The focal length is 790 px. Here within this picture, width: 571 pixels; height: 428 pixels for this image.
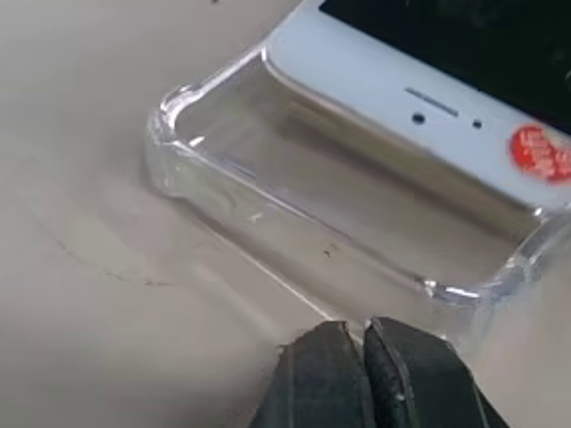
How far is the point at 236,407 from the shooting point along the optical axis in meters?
0.099

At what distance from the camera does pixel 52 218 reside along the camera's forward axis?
117 millimetres

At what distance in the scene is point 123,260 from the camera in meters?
0.114

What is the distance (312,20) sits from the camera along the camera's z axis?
133 millimetres

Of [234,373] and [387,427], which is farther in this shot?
[234,373]

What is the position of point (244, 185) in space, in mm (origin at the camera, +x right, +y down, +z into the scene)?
(-6, -4, 120)

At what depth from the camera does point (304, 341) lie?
9.0 cm

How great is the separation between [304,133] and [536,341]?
1.96 inches

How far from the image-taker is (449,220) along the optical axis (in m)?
0.119

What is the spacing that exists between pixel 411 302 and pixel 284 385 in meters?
0.036

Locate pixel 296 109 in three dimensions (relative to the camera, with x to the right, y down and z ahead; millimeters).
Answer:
(2, -17, 131)

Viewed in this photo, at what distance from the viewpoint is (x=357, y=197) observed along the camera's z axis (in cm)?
12.2

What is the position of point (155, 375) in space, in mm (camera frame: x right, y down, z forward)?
(-17, 21, 102)

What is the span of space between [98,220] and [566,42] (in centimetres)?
8.0

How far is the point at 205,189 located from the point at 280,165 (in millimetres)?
13

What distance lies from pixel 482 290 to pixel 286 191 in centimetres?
3.4

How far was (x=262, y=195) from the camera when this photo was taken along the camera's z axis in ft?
0.394

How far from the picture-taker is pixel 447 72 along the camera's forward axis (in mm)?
126

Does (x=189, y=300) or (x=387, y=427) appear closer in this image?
(x=387, y=427)

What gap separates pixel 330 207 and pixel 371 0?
0.123ft
